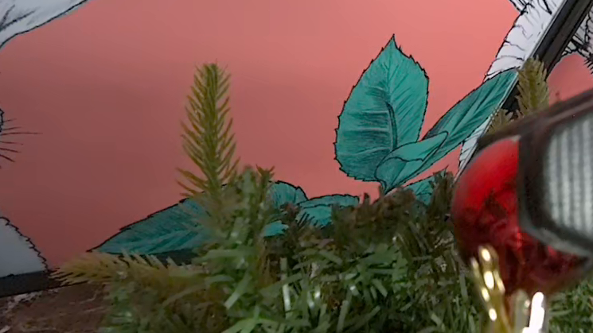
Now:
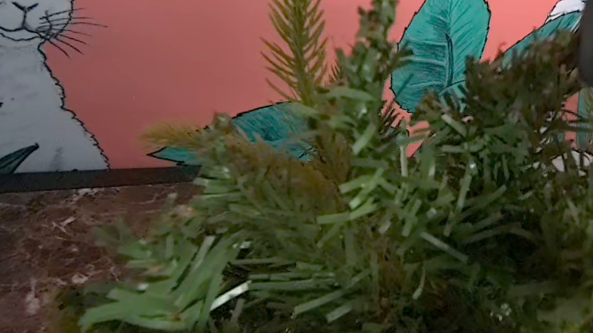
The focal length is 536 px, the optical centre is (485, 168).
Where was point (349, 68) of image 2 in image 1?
[217, 229]
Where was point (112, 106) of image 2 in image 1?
[48, 209]
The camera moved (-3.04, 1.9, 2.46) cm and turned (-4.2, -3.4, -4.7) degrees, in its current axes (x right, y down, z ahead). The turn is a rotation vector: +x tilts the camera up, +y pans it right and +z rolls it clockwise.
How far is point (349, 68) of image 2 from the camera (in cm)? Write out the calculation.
Match in image 1: (217, 229)
Lens distortion: small, but non-square pixels can throw off triangulation
Depth by eye ≈ 11.2 cm
